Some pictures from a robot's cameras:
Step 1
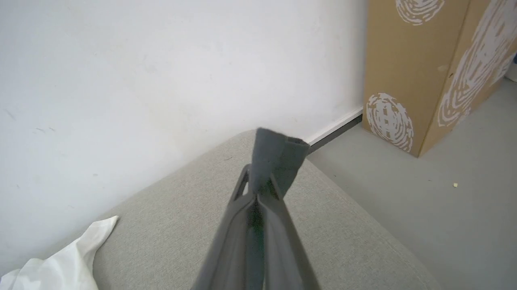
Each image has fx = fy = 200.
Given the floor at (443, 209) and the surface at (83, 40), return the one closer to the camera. The surface at (83, 40)
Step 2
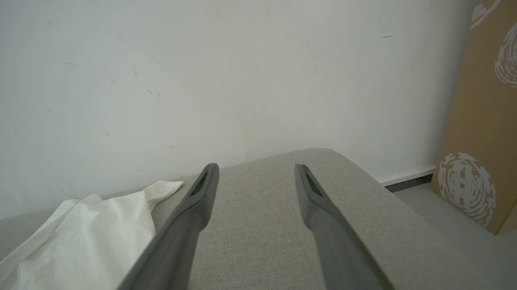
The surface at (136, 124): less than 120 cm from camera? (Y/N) Y
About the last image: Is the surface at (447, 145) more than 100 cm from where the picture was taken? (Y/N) N
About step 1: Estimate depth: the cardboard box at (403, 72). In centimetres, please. Approx. 57.3 cm
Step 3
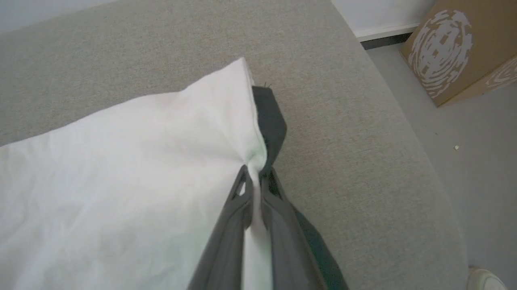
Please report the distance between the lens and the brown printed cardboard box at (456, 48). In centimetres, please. Approx. 51.0 cm
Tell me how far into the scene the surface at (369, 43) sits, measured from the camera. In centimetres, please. Approx. 68.2 cm
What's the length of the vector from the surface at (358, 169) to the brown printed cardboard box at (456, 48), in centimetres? Approx. 62.5 cm
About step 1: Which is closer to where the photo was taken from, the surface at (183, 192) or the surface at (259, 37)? The surface at (183, 192)
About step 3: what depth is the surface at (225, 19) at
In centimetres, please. Approx. 25.4 cm
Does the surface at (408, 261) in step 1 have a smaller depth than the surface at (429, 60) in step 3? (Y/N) Y
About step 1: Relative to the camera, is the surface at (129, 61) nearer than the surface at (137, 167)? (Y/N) Y
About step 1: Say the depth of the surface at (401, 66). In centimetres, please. Approx. 56.7 cm
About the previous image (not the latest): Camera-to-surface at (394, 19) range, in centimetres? Approx. 52.7 cm
